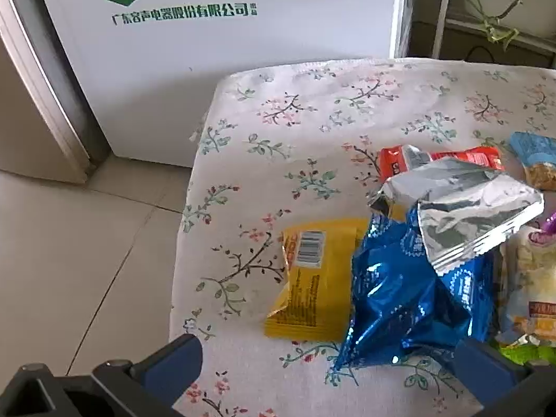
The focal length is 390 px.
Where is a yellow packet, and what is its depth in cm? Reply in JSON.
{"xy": [313, 282], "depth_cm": 21.4}
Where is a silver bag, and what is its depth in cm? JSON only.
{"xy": [463, 207], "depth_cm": 17.7}
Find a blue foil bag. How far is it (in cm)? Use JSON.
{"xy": [407, 297], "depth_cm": 17.5}
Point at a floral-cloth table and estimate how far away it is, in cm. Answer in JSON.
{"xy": [313, 140], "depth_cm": 31.1}
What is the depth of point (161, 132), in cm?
57.6
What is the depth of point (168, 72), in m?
0.47
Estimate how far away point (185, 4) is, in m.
0.37
